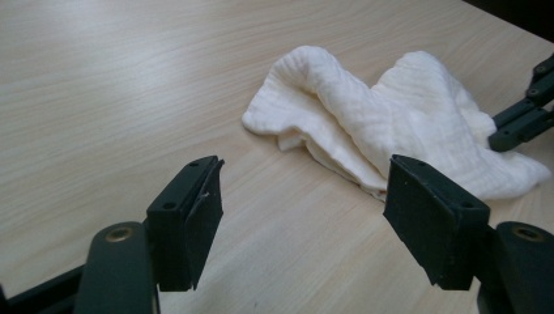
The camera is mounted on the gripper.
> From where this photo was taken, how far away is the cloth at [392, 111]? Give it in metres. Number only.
0.196
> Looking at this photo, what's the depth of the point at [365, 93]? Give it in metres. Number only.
0.197
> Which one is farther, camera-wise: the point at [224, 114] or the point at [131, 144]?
point at [224, 114]
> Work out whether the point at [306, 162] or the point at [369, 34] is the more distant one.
point at [369, 34]
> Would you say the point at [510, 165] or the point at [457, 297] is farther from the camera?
point at [510, 165]
